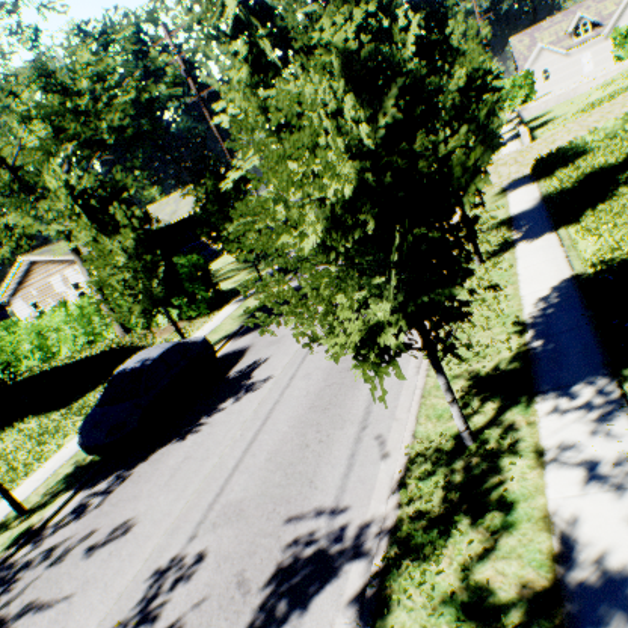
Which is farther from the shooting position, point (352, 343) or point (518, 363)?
point (518, 363)

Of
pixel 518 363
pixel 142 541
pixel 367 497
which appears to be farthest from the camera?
pixel 142 541

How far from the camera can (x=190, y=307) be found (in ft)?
90.5

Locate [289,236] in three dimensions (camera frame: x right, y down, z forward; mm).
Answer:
(-216, -725, 4859)

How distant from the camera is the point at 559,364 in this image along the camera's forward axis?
7.39 m

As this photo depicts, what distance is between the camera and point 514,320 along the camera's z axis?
367 inches

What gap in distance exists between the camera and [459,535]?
516cm

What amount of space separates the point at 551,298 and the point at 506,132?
37.0 metres

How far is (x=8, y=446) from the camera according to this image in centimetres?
1852

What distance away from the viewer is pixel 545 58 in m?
65.2

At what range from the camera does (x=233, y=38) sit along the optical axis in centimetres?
537

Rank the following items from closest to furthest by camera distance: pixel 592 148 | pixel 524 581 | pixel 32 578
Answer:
pixel 524 581, pixel 32 578, pixel 592 148

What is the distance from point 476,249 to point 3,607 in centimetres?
1310

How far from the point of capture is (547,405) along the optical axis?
660 cm

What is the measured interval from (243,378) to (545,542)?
10.6 meters

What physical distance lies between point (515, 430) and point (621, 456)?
1.48 m

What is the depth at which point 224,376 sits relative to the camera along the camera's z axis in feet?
50.1

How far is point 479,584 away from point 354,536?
204 centimetres

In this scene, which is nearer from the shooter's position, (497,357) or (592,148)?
(497,357)

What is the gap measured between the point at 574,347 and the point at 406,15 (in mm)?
8324

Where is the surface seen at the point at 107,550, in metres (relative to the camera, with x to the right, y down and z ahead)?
(-3.75, 4.36, 8.85)

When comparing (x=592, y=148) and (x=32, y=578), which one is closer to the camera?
(x=32, y=578)

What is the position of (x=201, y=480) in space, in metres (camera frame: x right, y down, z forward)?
(-2.22, 3.37, 9.63)
